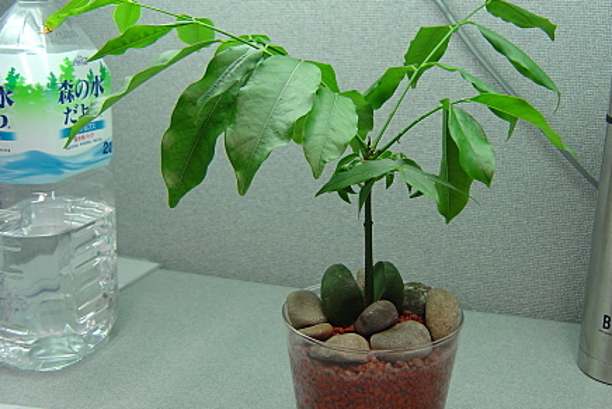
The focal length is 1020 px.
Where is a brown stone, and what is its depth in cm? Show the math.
Location: (441, 312)
Edge pixels: (441, 288), (441, 338)
Span in pixels = 338 - 288 = 50 px
Physical span ≈ 3.0 cm
Distance from the camera = focal length · physical span / span in pixels = 1020 · 3.0 / 50 = 61.2 cm
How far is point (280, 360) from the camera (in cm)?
78.2
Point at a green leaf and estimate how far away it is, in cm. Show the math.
Location: (202, 120)
Edge pixels: (170, 205), (239, 47)
Span in pixels = √((239 - 170)² + (205 - 47)²) = 172 px
Physical span ≈ 9.3 cm
Distance from the camera = focal length · physical span / span in pixels = 1020 · 9.3 / 172 = 55.2 cm
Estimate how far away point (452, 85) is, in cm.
83.8
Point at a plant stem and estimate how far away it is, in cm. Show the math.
Location: (204, 26)
Edge pixels: (135, 2), (264, 48)
Span in pixels = √((264 - 135)² + (48 - 2)²) = 137 px
Physical span ≈ 7.8 cm
Distance from the camera = focal length · physical span / span in pixels = 1020 · 7.8 / 137 = 58.1 cm
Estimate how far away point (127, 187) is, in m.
0.965
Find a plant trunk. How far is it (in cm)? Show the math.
Location: (369, 253)
Edge pixels: (368, 194), (369, 302)
Span in pixels = √((369 - 368)² + (302 - 194)²) = 108 px
Physical span ≈ 6.7 cm
Distance from the camera = focal length · physical span / span in pixels = 1020 · 6.7 / 108 = 63.3 cm
